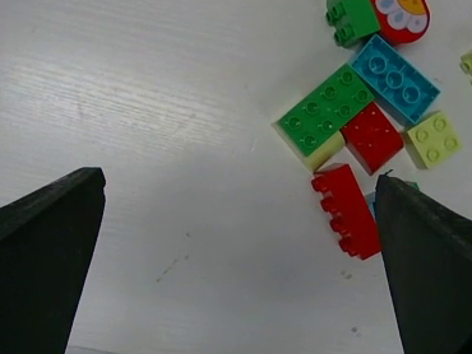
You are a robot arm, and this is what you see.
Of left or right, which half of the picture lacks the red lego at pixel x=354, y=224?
left

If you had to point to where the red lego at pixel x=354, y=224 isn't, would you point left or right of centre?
left

